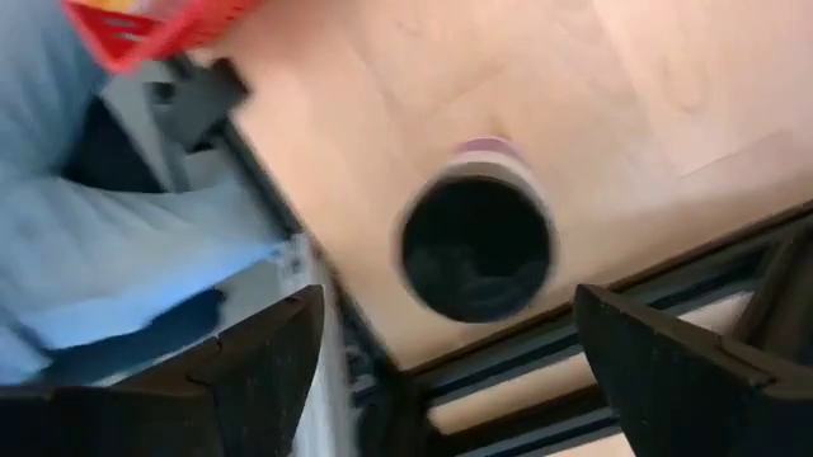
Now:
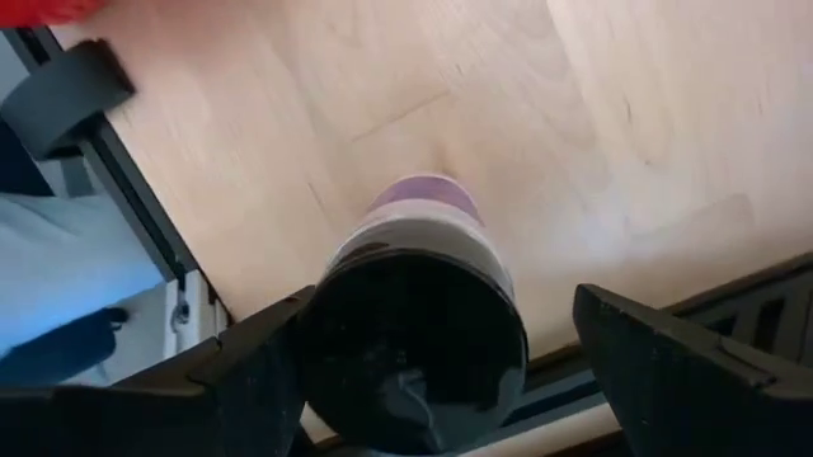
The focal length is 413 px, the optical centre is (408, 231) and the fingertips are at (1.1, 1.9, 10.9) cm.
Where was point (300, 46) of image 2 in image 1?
[374, 42]
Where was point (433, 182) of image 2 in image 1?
[489, 143]
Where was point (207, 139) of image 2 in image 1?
[307, 123]
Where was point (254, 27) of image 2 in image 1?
[338, 31]
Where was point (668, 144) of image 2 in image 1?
[704, 90]
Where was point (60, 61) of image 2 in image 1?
[197, 78]
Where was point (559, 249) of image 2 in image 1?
[606, 196]
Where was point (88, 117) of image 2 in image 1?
[218, 118]
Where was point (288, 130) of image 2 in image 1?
[369, 112]
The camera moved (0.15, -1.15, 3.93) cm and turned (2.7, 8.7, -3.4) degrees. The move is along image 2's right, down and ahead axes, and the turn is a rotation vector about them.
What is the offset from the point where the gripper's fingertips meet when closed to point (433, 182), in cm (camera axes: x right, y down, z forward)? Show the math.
Match in image 1: (489, 143)
Lens distortion: small
With the camera's turn undone = (489, 143) rotated by (-2.7, -8.7, 3.4) degrees = (429, 168)
Shift in y = 168 − 182 = -14 px
Pixels from centre = 168 − 231 = -63 px
Depth = (focal length × move down − pixels from centre × move ahead) / shift = (413 × (-1.15) − (-63) × 3.93) / (-14) = (-474.95 − (-247.59)) / (-14) = -227.36 / (-14) = 16.2 cm
Right of the camera = (x − centre x) × depth / focal length = (433 − 408) × 16.2 / 413 = 1.0 cm
Down from the camera = (y − centre y) × depth / focal length = (182 − 231) × 16.2 / 413 = -1.9 cm
Offset = (right, down, depth) − fingertips = (1.0, -1.9, 16.2) − (1.1, 1.9, 10.9) = (-0.1, -3.8, 5.3) cm
Between the fingers? no
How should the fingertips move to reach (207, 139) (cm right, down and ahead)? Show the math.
Match in image 1: (307, 123)
Lens distortion: small
With the camera's turn undone = (307, 123) rotated by (-2.7, -8.7, 3.4) degrees = (246, 131)
Shift in x = 246 − 207 = 39 px
Pixels from centre = 246 − 408 = -162 px
Depth = (focal length × move right − pixels from centre × move ahead) / shift = (413 × 0.15 − (-162) × 3.93) / 39 = (61.95 − (-636.66)) / 39 = 698.61 / 39 = 17.9 cm
Right of the camera = (x − centre x) × depth / focal length = (207 − 408) × 17.9 / 413 = -8.7 cm
Down from the camera = (y − centre y) × depth / focal length = (139 − 231) × 17.9 / 413 = -4.0 cm
Offset = (right, down, depth) − fingertips = (-8.7, -4.0, 17.9) − (1.1, 1.9, 10.9) = (-9.8, -5.9, 7.0) cm
Between the fingers? no
